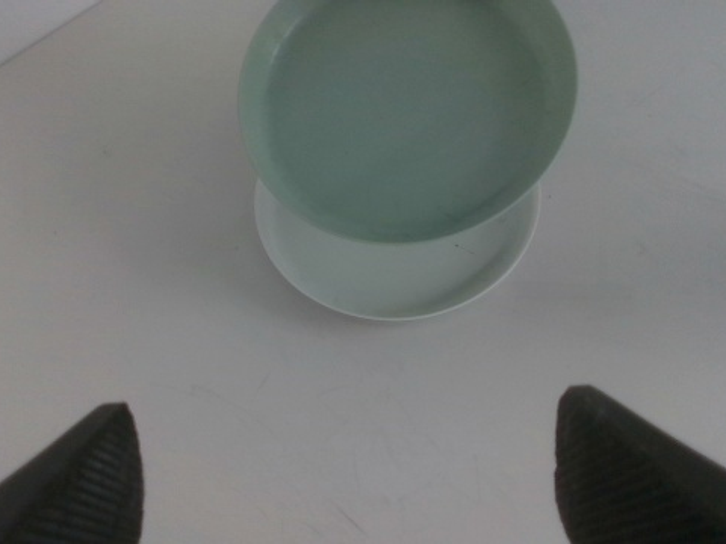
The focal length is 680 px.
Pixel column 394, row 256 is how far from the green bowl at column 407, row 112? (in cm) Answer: 9.7
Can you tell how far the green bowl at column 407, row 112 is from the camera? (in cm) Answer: 41.0
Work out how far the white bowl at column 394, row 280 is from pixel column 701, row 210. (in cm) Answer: 20.6
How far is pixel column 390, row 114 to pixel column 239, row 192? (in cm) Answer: 14.2
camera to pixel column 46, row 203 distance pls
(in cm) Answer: 50.6
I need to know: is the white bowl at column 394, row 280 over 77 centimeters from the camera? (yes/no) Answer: no
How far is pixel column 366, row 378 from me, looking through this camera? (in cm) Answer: 42.0
